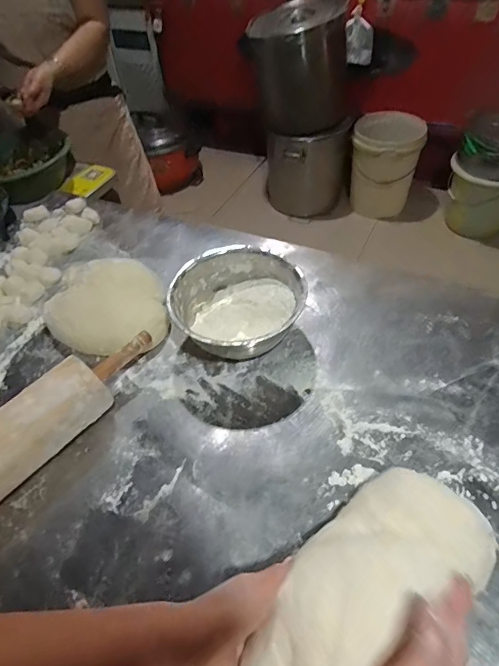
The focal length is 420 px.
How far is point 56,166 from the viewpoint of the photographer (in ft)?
2.77

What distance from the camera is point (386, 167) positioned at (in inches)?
59.66

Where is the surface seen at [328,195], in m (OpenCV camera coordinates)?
(0.314, -0.547, 1.690)

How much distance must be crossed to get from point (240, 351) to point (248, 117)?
4.820 ft

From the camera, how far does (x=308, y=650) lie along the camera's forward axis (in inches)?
11.40

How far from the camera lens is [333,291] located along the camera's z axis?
0.65m

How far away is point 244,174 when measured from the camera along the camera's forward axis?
1.88 m

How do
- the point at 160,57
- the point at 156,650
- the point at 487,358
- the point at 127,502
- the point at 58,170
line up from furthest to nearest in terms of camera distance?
the point at 160,57 > the point at 58,170 > the point at 487,358 > the point at 127,502 > the point at 156,650

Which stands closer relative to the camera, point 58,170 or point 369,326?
point 369,326

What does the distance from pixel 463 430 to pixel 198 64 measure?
1501 mm

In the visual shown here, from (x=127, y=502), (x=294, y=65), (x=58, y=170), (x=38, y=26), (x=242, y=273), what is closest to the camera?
(x=127, y=502)

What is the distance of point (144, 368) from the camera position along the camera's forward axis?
59.3 centimetres

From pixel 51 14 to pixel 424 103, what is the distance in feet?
3.89

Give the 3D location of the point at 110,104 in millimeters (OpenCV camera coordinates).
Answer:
(-312, -512, 948)

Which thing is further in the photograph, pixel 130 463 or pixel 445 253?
pixel 445 253

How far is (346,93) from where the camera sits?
1.43 meters

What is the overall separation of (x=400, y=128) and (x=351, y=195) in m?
0.31

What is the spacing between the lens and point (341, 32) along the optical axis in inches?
47.81

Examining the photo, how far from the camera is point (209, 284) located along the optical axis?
63.7 centimetres

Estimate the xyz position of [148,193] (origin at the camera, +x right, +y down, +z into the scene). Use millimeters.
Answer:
(-277, -379, 1154)

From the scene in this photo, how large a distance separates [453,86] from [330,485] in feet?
4.56

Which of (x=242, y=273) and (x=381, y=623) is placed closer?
(x=381, y=623)

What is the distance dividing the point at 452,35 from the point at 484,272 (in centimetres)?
80.2
